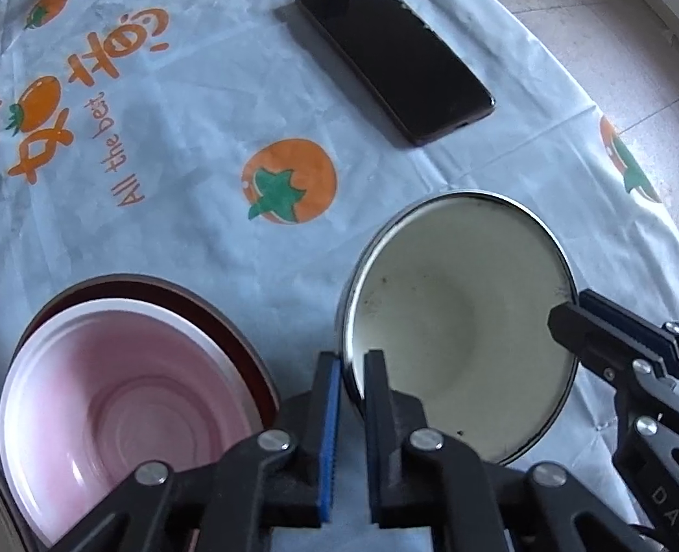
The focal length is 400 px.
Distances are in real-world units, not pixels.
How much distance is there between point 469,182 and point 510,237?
7.9cm

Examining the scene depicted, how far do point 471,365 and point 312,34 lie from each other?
24.4 centimetres

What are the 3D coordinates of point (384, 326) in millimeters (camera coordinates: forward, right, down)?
(163, 19, 21)

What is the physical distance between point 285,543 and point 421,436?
14.8 cm

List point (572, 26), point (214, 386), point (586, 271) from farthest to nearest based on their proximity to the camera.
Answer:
point (572, 26)
point (586, 271)
point (214, 386)

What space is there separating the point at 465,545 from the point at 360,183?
0.648 feet

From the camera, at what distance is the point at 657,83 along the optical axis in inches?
56.53

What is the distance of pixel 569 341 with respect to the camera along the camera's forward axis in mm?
140

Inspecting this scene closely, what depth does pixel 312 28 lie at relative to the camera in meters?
0.251

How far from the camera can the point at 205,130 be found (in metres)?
0.225

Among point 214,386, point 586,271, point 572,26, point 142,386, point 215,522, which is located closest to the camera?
point 215,522

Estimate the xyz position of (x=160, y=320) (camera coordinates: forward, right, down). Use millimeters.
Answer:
(137, -67, 17)

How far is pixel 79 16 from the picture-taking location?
0.810 ft

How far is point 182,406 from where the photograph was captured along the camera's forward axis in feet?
0.576

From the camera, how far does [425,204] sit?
153mm

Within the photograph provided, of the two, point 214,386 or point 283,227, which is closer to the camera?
point 214,386

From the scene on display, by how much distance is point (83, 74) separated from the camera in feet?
0.757

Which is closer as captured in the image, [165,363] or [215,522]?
[215,522]

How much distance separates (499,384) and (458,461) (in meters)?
0.101

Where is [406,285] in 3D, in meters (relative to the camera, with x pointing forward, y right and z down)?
(0.165, 0.028, 0.004)

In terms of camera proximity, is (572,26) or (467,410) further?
(572,26)

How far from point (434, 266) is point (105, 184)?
200 mm

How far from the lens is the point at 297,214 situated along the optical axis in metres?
0.215
